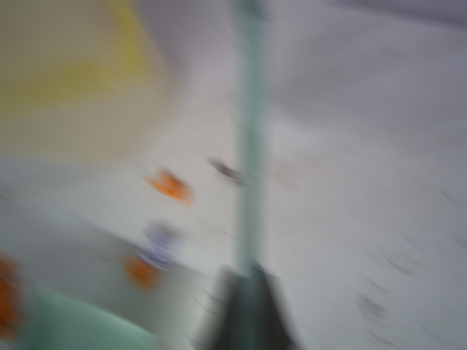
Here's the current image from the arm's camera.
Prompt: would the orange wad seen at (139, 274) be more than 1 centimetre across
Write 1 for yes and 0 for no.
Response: 1

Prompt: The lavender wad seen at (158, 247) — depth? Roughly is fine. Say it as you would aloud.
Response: twenty-eight centimetres

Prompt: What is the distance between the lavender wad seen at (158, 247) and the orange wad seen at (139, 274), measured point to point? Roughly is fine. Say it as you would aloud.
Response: four centimetres

